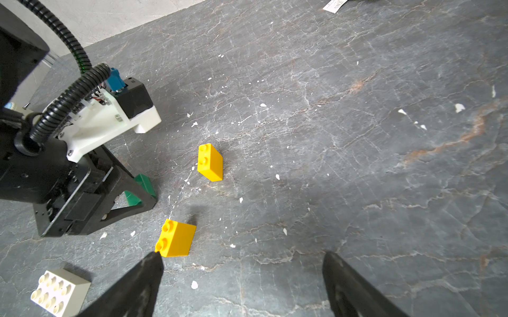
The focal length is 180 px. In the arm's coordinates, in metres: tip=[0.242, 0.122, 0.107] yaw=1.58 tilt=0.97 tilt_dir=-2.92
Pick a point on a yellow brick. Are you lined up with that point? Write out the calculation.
Yellow brick: pixel (209, 156)
Where the gripper would land if lowered vertically: (274, 258)
Gap right in the image ~ -0.062 m
Gap up in the image ~ 0.097 m
Image right, in the arm's axes = (cos(yaw), sin(yaw)) = (cos(1.58), sin(1.58)) = (-0.009, 1.000)
Image up, in the arm's axes = (-sin(yaw), cos(yaw)) = (-1.000, -0.009)
Move = gap right * image right + gap up * image up = -0.062 * (-0.009, 1.000) + 0.097 * (-1.000, -0.009) = (-0.096, -0.063) m
Target = tip + move = (0.242, 0.122) + (-0.096, -0.063) = (0.146, 0.059) m
Distance to move = sqrt((-0.096)**2 + (-0.063)**2) = 0.115 m
Lined up (within 0.02 m)? 0.115 >= 0.02, so no
